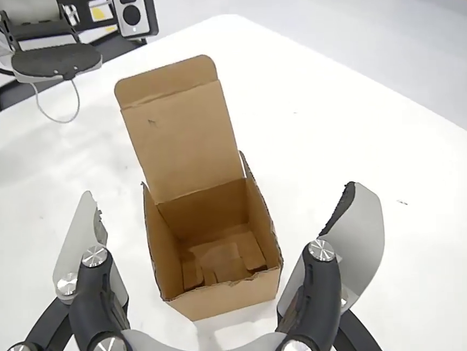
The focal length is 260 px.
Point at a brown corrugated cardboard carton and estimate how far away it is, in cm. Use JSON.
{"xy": [215, 254], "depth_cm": 26.9}
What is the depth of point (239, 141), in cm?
35.7
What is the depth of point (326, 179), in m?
0.300
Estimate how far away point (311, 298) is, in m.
0.070
